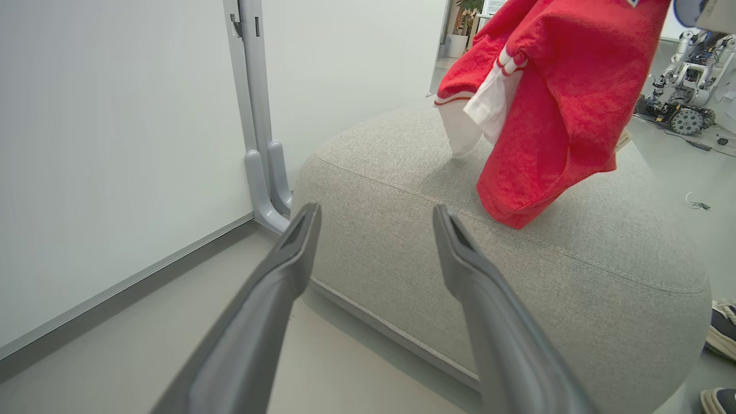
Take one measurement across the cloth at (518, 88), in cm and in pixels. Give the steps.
Real size ≈ 15.0 cm
Edges: (452, 66), (624, 125)
Size in the image = √((624 - 452)² + (125 - 66)²) = 182 px
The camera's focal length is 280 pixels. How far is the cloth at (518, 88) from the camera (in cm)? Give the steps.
Distance = focal length × real size / size in the image = 280 × 15.0 / 182 = 23.1 cm
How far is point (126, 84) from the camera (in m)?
0.401
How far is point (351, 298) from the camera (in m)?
0.454
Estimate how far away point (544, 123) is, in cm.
24.6
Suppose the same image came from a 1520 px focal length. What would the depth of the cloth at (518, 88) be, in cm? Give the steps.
Distance = focal length × real size / size in the image = 1520 × 15.0 / 182 = 125.3 cm
